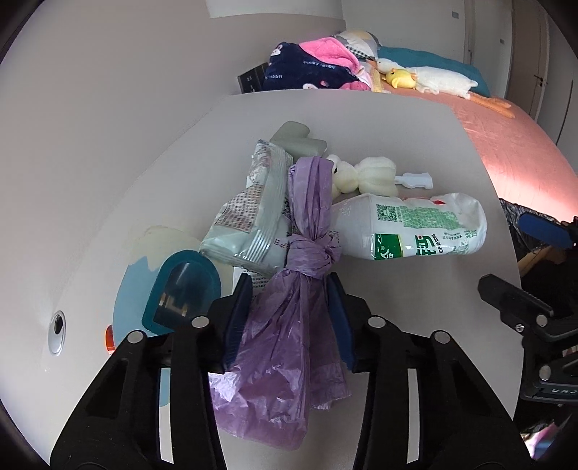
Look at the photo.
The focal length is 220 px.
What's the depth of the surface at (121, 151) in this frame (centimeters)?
Around 24.9 centimeters.
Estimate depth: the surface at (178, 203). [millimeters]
229 millimeters.
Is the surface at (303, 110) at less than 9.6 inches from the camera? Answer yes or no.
no
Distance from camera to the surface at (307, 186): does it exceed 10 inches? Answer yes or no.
no
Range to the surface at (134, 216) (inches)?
That's 9.2 inches.
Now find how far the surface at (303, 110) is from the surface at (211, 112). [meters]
I'd say 0.210 meters.
